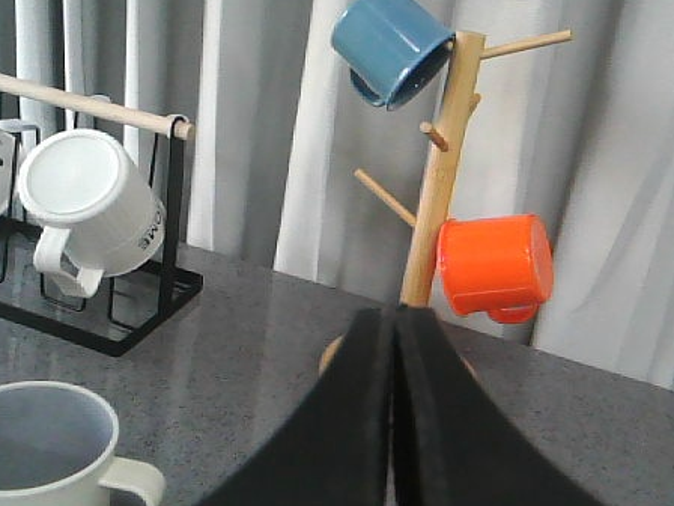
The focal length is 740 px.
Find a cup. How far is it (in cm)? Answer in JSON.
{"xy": [393, 45], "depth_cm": 51.7}
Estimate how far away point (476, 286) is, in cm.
54.5
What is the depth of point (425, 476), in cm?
6.9
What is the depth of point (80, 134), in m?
0.540
